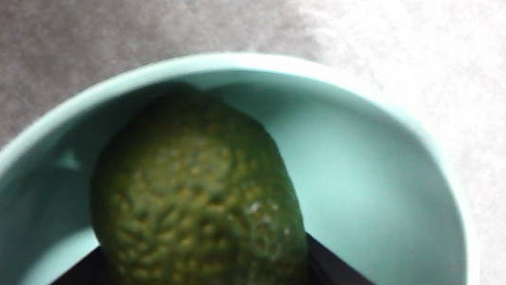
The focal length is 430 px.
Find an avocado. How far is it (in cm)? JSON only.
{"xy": [197, 220], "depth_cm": 8.1}
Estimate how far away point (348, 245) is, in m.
0.131
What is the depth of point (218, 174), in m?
0.085
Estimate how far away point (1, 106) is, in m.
0.126
